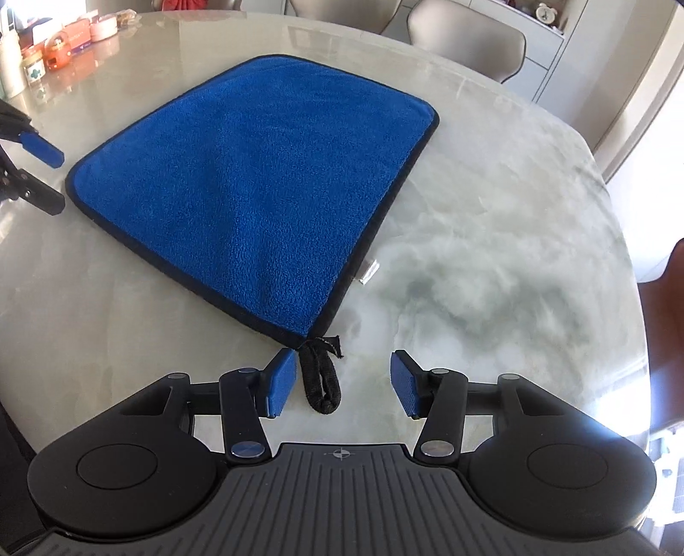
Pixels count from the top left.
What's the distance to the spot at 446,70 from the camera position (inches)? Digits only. 20.2
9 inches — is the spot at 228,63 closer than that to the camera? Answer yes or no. No
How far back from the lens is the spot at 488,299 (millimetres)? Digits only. 229
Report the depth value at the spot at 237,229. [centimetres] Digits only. 21.1
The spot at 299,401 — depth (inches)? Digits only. 6.6
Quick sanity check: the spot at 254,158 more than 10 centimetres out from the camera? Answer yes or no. Yes
